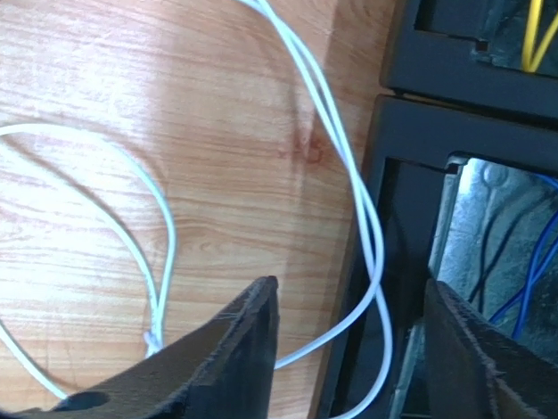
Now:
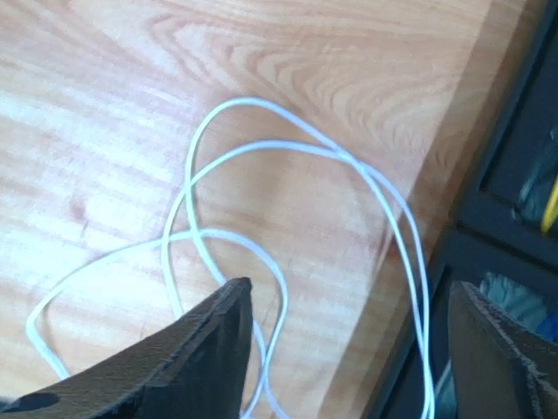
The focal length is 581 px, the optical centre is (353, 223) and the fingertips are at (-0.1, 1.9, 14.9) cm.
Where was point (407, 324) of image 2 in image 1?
[350, 255]
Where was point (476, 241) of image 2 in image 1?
[428, 108]
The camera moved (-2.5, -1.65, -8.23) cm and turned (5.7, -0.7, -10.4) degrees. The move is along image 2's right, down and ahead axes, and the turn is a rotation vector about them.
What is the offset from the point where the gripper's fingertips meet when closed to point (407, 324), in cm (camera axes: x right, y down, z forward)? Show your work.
Match in image 1: (350, 255)
Lens distortion: small
Without the rotation = (350, 255) rotated by (-5.7, 0.7, 10.4) degrees = (346, 313)
Disparity in x = 346 - 407 = -61 px
Pixels from centre = 346 - 353 = -7 px
Depth = (focal length · move right - pixels from centre · move ahead) / disparity = (581 · (-2.5) - (-7) · (-8.23)) / (-61) = (-1452.5 - 57.61) / (-61) = -1510.11 / (-61) = 24.8 cm
Right of the camera = (x - centre x) · depth / focal length = (407 - 353) · 24.8 / 581 = 2.3 cm
Down from the camera = (y - centre y) · depth / focal length = (324 - 223) · 24.8 / 581 = 4.3 cm
From the fingertips = (right, down, depth) - fingertips = (2.3, 4.3, 24.8) - (-0.1, 1.9, 14.9) = (2.4, 2.4, 9.9) cm
Between the fingers? no
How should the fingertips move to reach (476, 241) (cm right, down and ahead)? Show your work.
Match in image 1: (428, 108)
Lens distortion: small
Without the rotation = (428, 108) rotated by (-5.7, 0.7, 10.4) degrees = (448, 182)
Disparity in y = 182 - 241 = -59 px
Pixels from centre = 182 - 223 = -41 px
Depth = (focal length · move down - pixels from centre · move ahead) / disparity = (581 · (-1.65) - (-41) · (-8.23)) / (-59) = (-958.65 - 337.43) / (-59) = -1296.08 / (-59) = 22.0 cm
Right of the camera = (x - centre x) · depth / focal length = (476 - 353) · 22.0 / 581 = 4.7 cm
Down from the camera = (y - centre y) · depth / focal length = (241 - 223) · 22.0 / 581 = 0.7 cm
From the fingertips = (right, down, depth) - fingertips = (4.7, 0.7, 22.0) - (-0.1, 1.9, 14.9) = (4.8, -1.2, 7.1) cm
Between the fingers? no
